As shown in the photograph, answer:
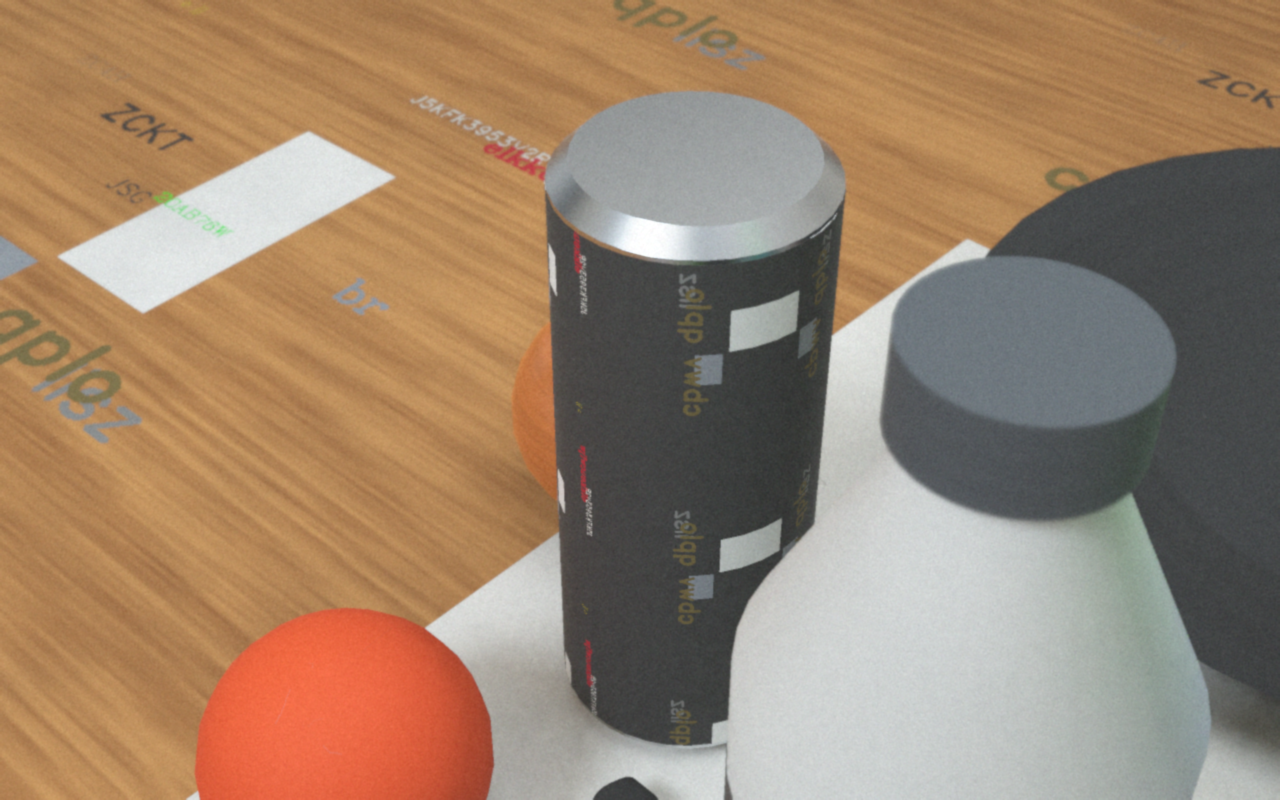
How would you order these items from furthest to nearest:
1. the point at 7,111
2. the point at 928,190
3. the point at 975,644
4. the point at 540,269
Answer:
the point at 7,111
the point at 928,190
the point at 540,269
the point at 975,644

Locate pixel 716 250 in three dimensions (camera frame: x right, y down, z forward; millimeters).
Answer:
(13, -25, 274)

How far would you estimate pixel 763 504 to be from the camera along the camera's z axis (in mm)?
314

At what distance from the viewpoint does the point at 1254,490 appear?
41.7 centimetres

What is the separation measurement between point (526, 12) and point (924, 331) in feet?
1.567

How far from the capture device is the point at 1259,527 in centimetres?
40.6

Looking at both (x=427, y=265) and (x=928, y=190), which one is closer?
(x=427, y=265)

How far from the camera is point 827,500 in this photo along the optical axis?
420 millimetres

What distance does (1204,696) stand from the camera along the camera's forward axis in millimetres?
207

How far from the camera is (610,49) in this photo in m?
0.607

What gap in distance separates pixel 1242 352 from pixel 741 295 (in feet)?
0.767

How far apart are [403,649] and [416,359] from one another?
0.168 metres

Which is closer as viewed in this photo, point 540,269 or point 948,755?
point 948,755

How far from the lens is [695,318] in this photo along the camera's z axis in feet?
0.923

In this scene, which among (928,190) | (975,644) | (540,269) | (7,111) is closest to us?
(975,644)

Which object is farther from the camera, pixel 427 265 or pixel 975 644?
pixel 427 265

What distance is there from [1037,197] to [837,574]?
362 millimetres

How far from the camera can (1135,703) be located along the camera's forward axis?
19.0 centimetres

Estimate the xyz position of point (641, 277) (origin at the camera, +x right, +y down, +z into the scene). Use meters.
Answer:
(0.000, -0.020, 0.278)

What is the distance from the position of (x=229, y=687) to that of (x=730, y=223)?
0.127 m

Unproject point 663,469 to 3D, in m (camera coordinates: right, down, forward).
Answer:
(0.004, 0.013, 0.304)

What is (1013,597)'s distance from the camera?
18.2cm

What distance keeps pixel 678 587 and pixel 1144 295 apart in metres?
0.213
